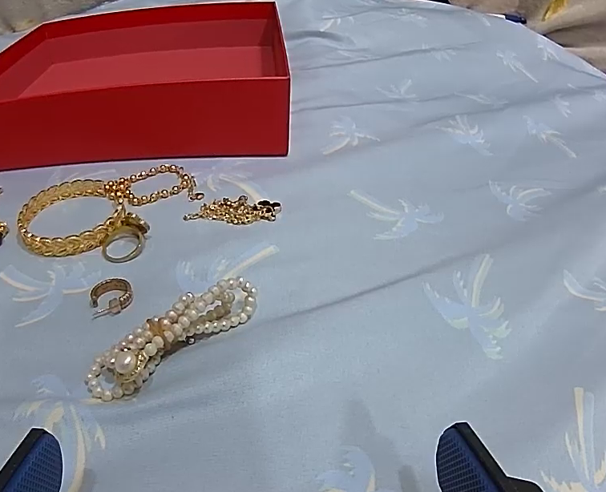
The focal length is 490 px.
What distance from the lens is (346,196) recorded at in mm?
262

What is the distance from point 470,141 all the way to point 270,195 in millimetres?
156

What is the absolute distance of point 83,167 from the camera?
0.923ft

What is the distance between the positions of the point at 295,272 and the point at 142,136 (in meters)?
0.136

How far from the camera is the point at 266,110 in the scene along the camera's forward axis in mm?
276

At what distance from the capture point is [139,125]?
0.273 m

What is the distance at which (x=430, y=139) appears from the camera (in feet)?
1.050

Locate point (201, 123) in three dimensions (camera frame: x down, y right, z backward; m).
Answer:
(-0.071, -0.057, -0.277)

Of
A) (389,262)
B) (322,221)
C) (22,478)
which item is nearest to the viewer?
(22,478)

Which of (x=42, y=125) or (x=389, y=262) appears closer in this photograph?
(x=389, y=262)

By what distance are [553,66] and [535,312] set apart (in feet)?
1.436

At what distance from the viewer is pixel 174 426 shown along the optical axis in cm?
14.8

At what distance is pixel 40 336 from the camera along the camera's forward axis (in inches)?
6.84

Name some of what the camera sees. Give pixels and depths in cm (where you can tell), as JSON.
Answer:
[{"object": "pearl bracelet", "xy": [167, 335]}, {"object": "empty red box", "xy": [119, 122], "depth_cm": 27.0}, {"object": "gold chain bangle", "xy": [67, 231]}]

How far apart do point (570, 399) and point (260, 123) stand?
0.700ft

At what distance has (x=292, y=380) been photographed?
16.6cm

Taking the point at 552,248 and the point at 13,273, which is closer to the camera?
the point at 13,273

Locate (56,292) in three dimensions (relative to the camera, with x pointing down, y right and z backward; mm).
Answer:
(18, -105, -193)
